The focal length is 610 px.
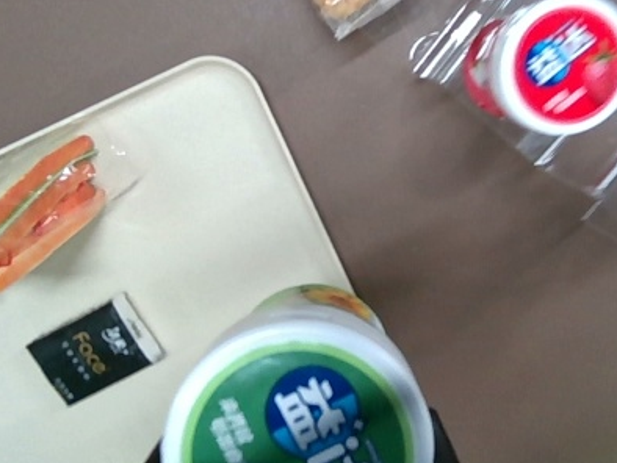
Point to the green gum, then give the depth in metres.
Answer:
(298,459), 0.121 metres

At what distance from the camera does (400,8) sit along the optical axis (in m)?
0.387

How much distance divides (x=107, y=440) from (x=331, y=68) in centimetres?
32.8

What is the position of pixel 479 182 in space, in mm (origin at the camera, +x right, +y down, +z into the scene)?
(119, -34, 412)

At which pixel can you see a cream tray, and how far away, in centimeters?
(241,183), 42.1 centimeters

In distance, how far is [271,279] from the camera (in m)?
0.436

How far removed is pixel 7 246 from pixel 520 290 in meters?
0.334

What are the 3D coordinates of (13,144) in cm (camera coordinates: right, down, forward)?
(-19.7, -5.8, 41.6)

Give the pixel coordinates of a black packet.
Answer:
(93, 349)

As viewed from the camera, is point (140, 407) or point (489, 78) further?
point (140, 407)

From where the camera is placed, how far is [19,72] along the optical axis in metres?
0.414

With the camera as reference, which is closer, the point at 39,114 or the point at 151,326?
the point at 39,114

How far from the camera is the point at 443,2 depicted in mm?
384

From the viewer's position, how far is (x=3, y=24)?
408mm

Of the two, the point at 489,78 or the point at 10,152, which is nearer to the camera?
the point at 489,78

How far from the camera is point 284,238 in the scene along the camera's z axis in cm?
42.8

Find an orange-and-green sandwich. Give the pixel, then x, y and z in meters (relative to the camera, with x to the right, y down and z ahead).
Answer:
(24,210), at (-0.165, -0.012, 0.361)

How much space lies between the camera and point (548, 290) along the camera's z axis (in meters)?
0.427

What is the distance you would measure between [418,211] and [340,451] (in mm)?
313

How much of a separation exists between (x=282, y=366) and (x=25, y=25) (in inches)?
14.77

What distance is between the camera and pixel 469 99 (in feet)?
1.309
